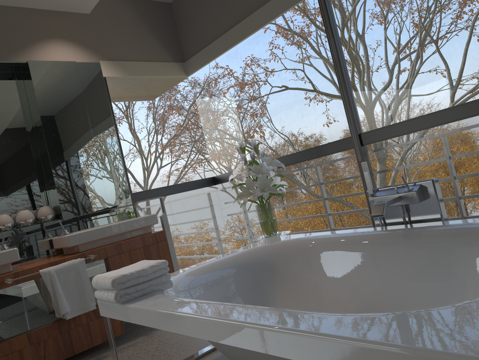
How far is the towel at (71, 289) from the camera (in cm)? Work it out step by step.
Edges: (60, 264), (76, 316)
Actual size ~ 36.6 cm
Size in the image = sqrt((76 - 60)**2 + (316 - 264)**2) = 54 px
Focal length ~ 410 px
Distance = focal length * actual size / size in the image = 410 * 36.6 / 54 = 277.9 cm
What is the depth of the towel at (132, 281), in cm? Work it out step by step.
Edges: (94, 293), (168, 270)
Actual size ~ 39.6 cm
Size in the image = sqrt((168 - 94)**2 + (293 - 270)**2) = 77 px
Distance = focal length * actual size / size in the image = 410 * 39.6 / 77 = 210.9 cm
